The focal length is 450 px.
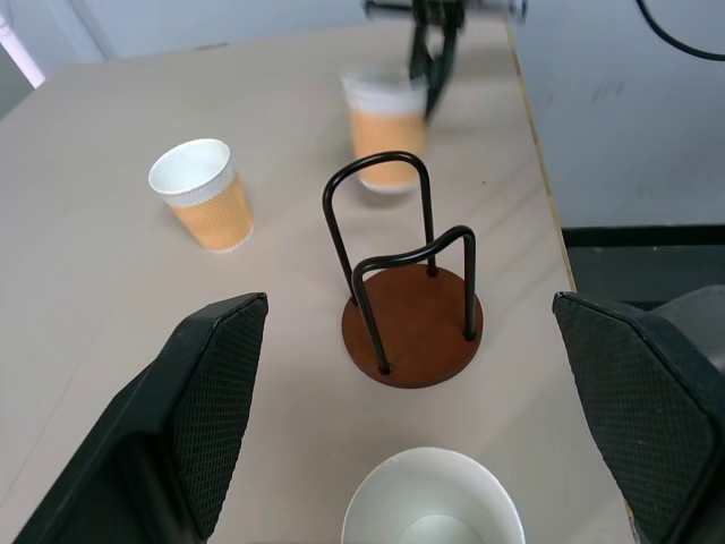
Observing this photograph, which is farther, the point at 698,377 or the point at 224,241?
the point at 224,241

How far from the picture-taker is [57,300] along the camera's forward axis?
0.42 m

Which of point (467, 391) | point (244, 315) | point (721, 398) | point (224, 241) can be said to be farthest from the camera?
point (224, 241)

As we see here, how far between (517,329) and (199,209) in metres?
0.27

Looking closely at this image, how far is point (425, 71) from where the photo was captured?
34.3 cm

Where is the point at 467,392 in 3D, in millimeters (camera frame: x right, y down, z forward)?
(69, 79, 296)

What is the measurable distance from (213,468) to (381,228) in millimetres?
342

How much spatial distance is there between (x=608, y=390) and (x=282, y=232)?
0.37m

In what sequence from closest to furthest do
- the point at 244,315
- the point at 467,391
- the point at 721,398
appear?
the point at 721,398
the point at 244,315
the point at 467,391

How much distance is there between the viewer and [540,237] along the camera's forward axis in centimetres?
36.5

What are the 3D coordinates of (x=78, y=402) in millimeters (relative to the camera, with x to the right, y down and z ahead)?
(-220, 100, 342)

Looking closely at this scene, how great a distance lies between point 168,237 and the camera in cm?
44.7

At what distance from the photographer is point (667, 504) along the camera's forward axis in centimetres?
6.6

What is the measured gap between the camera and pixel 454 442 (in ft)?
0.91

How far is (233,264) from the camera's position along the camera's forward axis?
1.341 feet

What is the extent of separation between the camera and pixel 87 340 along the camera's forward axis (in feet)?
1.25

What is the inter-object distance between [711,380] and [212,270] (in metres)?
0.39

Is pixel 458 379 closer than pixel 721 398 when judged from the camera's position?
No

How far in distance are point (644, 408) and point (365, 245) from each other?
1.081ft

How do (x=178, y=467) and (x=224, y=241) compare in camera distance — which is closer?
(x=178, y=467)

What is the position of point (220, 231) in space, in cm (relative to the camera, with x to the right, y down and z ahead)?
(-12.9, -3.8, 40.2)

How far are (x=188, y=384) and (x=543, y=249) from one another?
0.34 m

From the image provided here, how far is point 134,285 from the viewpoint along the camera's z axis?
1.352 ft
